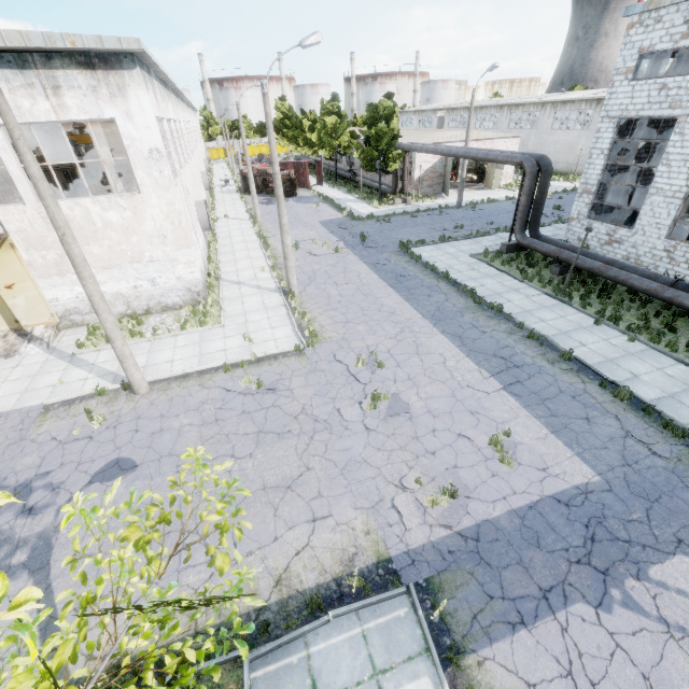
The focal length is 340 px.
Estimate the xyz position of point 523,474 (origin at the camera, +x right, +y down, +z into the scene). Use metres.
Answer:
(4.48, 3.24, 8.60)

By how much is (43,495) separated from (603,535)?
13.2m

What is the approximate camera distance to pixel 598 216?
2209cm

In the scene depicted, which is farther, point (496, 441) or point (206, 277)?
point (206, 277)

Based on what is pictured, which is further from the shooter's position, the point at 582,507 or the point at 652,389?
the point at 652,389

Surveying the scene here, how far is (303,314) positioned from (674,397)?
1338 cm

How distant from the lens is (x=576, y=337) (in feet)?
44.3

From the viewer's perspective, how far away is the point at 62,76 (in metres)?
11.9

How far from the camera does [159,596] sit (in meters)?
3.46

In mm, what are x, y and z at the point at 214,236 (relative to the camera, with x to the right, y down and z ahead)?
(-10573, -8818, 28078)

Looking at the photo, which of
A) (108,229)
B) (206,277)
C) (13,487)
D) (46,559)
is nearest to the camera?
(46,559)

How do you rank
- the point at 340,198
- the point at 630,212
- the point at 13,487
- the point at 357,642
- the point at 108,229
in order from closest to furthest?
the point at 357,642, the point at 13,487, the point at 108,229, the point at 630,212, the point at 340,198

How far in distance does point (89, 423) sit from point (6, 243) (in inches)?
354

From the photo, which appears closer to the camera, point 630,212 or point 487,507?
point 487,507

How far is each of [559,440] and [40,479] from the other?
45.9 feet

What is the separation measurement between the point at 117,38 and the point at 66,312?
36.1ft

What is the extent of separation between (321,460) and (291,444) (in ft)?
3.49

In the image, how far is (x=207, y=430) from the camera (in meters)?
10.4

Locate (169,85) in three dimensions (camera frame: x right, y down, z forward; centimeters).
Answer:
(-1159, -1716, 2283)

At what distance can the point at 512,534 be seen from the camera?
24.3 ft

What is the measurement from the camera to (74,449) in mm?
9977

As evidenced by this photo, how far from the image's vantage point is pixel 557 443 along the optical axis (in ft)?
30.7

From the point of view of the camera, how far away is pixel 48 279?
14844 millimetres
